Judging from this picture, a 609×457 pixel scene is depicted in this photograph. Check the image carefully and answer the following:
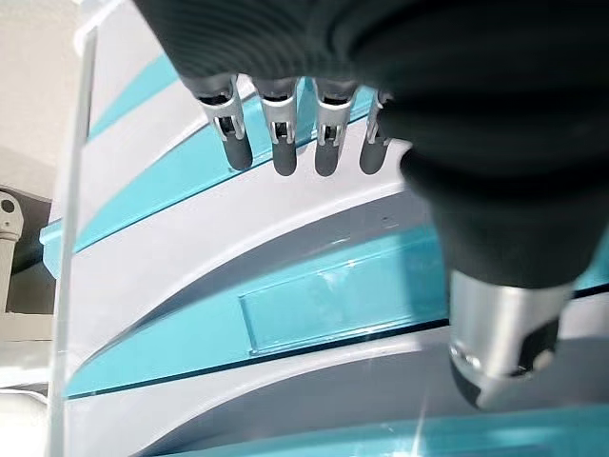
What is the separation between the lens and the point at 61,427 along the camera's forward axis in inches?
7.42

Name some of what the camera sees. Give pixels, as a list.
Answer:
- blue drawer fronts (324, 295)

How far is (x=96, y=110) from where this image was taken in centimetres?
29.6

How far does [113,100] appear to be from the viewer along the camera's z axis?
28.1cm

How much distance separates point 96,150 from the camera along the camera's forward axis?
269 mm
